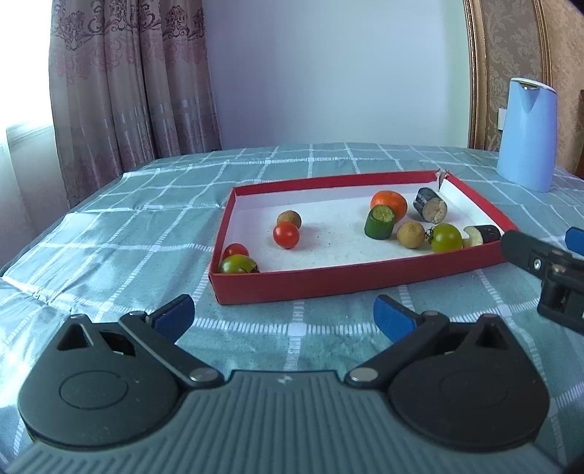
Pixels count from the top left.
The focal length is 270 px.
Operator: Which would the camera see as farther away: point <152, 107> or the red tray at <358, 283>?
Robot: point <152, 107>
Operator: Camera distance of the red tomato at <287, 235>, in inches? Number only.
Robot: 10.9
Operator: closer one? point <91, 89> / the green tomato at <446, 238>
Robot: green tomato at <446, 238>
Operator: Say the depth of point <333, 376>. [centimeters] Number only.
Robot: 6.1
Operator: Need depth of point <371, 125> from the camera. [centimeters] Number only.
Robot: 110.7
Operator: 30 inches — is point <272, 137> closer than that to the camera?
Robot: no
